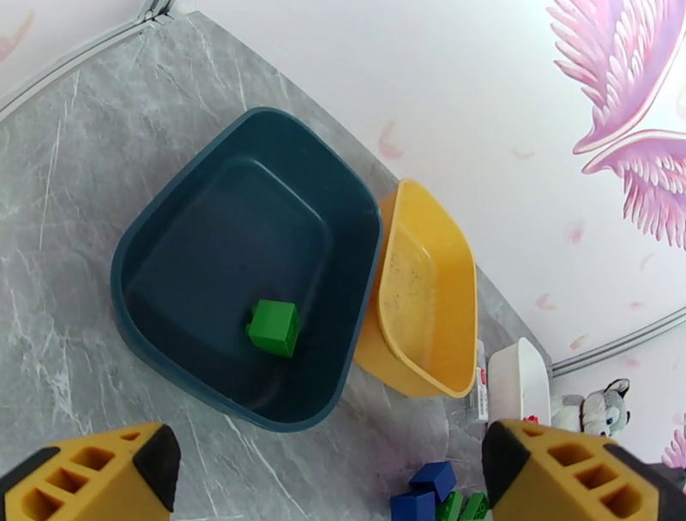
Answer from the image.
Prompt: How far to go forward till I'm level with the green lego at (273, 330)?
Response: Around 0.148 metres to go.

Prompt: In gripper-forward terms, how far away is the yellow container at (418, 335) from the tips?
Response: Something like 0.274 metres.

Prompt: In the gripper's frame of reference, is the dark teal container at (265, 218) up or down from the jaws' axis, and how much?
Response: The gripper should go 0.023 metres down.

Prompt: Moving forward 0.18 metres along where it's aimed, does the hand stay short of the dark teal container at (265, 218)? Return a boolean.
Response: True

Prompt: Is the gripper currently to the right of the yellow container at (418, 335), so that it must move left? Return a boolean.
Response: False

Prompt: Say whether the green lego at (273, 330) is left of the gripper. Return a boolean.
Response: True

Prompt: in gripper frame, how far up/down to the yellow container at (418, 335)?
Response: The gripper should go 0.177 metres down.

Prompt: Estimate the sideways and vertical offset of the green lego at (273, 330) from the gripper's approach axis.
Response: The gripper should go 0.045 metres left and 0.072 metres down.

